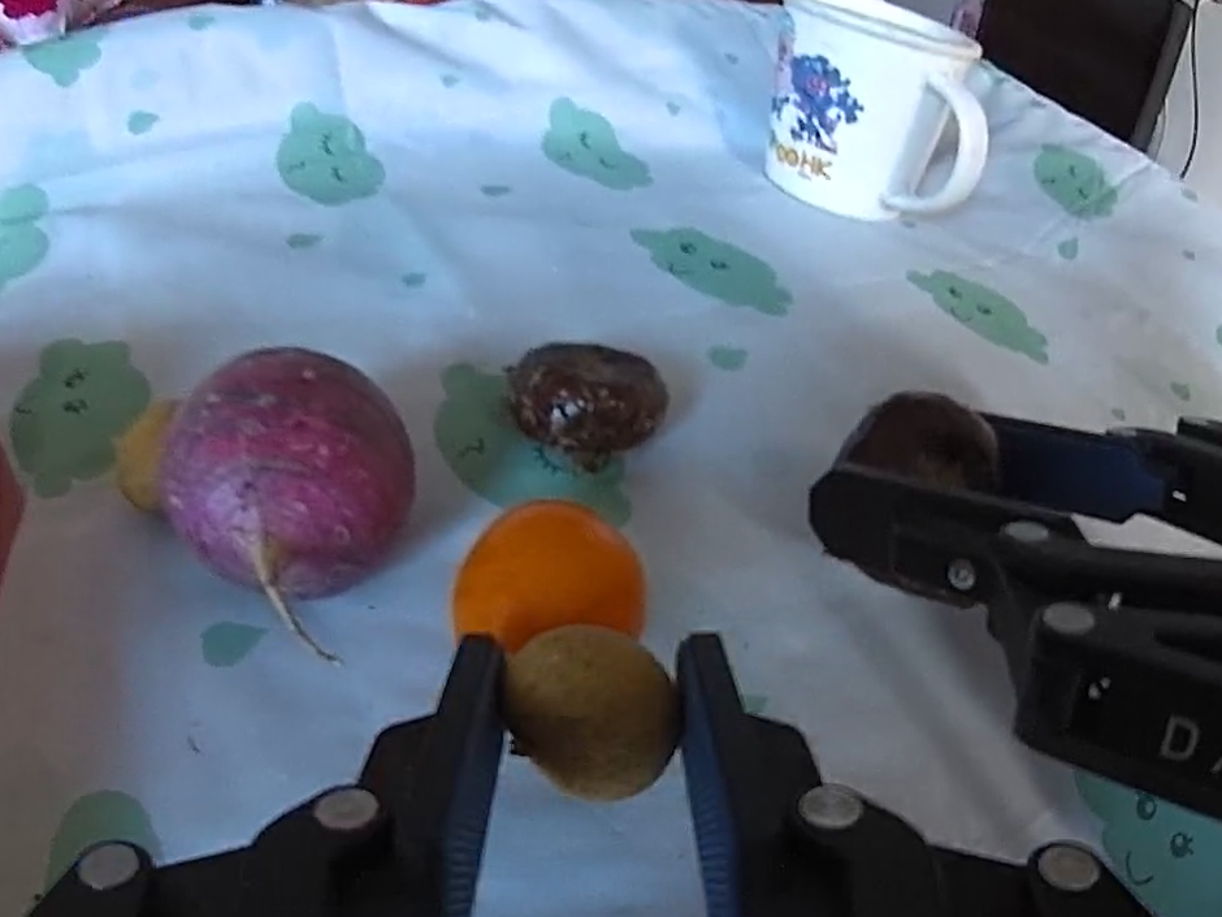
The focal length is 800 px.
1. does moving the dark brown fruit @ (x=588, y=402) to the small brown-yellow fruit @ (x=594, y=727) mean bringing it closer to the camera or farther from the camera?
Closer
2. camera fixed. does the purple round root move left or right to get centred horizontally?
Right
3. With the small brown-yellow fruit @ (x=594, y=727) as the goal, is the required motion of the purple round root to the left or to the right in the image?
Right
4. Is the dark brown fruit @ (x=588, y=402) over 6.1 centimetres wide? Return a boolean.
False
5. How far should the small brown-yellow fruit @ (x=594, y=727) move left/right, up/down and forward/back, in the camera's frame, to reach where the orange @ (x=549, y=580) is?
0.8 centimetres to the left, 1.5 centimetres up, 3.4 centimetres forward
